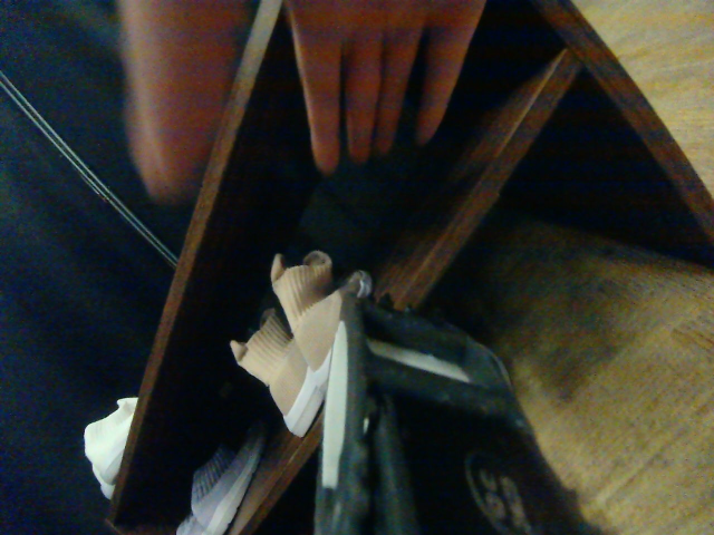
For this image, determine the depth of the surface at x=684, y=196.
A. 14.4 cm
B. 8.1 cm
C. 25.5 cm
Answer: A.
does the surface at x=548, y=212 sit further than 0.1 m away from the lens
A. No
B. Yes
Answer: B.
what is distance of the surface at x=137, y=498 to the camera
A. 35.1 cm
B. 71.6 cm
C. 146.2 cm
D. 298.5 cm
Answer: A.
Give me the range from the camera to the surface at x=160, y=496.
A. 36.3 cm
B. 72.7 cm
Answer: A.
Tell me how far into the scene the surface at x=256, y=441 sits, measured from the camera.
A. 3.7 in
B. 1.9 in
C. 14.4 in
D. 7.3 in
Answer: C.
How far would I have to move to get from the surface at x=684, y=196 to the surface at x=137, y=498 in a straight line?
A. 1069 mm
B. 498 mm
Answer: B.
